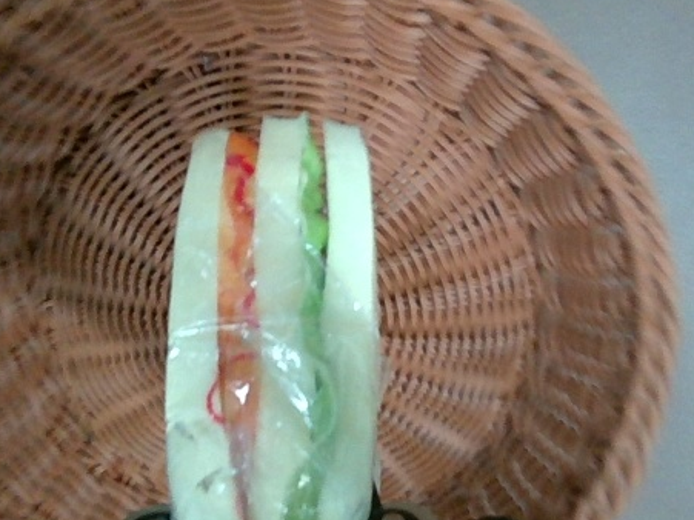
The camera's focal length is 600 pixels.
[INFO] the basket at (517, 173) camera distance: 0.224 m
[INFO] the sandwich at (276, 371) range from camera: 0.129 m
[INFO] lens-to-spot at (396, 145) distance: 0.229 m
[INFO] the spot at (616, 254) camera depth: 0.215 m
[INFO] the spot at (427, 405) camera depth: 0.259 m
